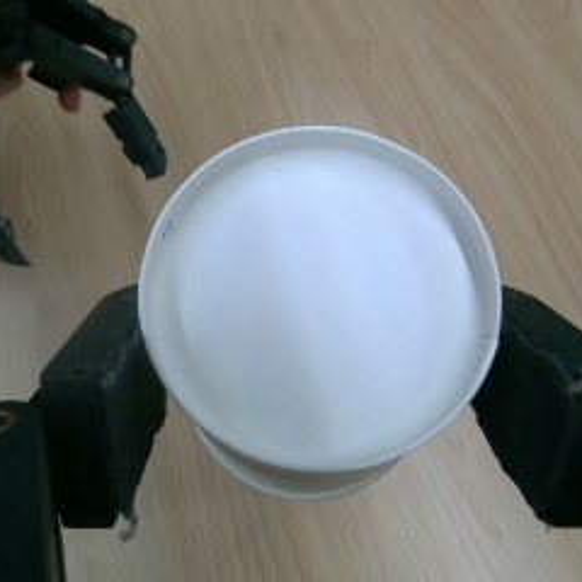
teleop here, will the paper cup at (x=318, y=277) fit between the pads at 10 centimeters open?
yes
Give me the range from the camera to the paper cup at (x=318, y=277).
about 8.5 centimeters
